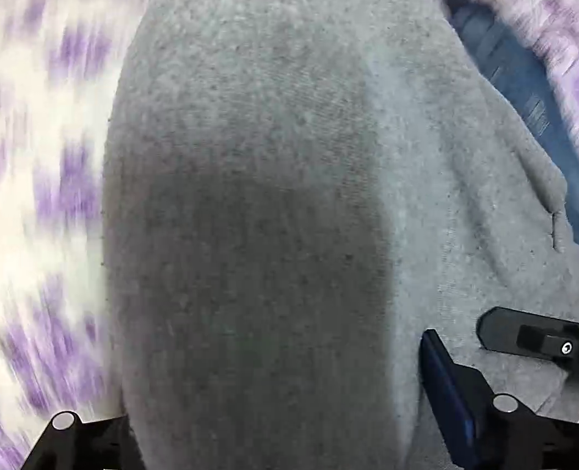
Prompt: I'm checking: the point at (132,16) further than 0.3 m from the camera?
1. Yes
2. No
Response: 2. No

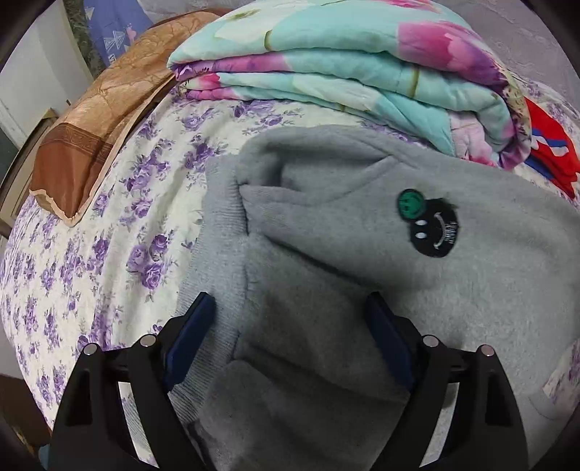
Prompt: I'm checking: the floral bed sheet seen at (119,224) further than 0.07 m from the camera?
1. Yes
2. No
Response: 1. Yes

